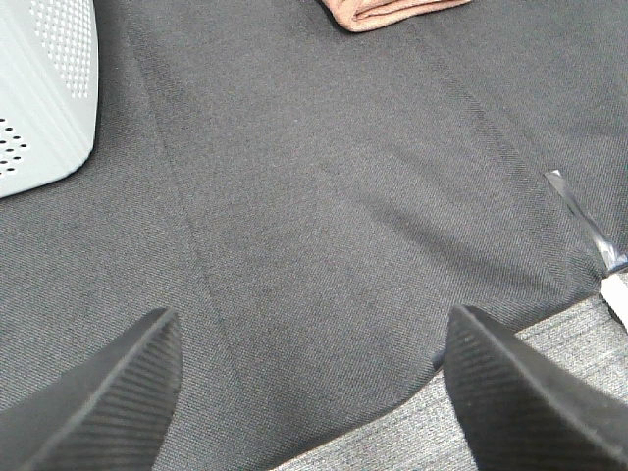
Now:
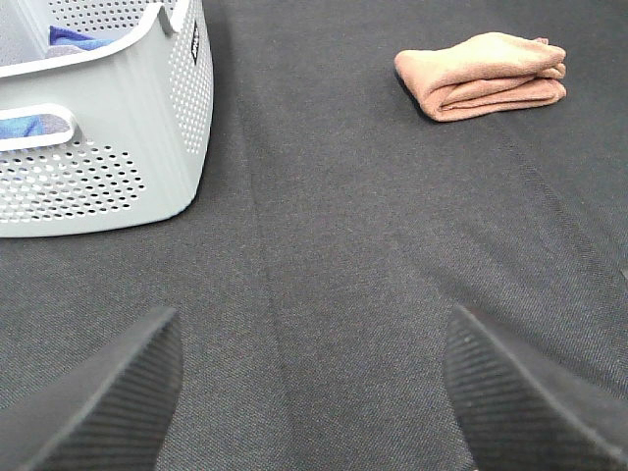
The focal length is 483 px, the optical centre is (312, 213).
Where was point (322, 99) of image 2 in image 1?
[225, 16]
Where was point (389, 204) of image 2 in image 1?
[312, 132]
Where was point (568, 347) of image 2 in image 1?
[499, 257]
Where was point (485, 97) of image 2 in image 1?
[400, 1]
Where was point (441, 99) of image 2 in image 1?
[355, 7]
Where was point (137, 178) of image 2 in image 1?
[16, 136]
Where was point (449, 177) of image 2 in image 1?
[372, 94]
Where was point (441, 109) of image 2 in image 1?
[356, 18]
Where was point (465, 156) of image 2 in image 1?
[386, 69]
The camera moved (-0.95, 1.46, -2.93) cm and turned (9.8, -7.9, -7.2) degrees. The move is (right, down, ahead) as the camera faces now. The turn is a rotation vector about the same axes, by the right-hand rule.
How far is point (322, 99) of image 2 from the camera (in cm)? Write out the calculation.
Same point in image 1: (225, 16)
Lens distortion: small
With the camera's turn undone = (225, 16) rotated by (-9.8, 7.9, 7.2) degrees = (314, 104)
Parallax in x = 314 − 322 = -8 px, too small to triangulate
Estimated depth ≈ 57.9 cm
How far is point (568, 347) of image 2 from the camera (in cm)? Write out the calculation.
Same point in image 1: (499, 257)
Lens distortion: small
With the camera's turn undone = (499, 257) rotated by (-9.8, 7.9, 7.2) degrees = (576, 379)
Parallax in y = 379 − 347 = 32 px
Pixels from centre = 379 − 213 = 166 px
Depth = (focal length × move down − pixels from centre × move ahead) ÷ parallax = (483 × 1.46 − 166 × (-2.93)) ÷ 32 = (705.18 − (-486.38)) ÷ 32 = 1191.56 ÷ 32 = 37.2 cm
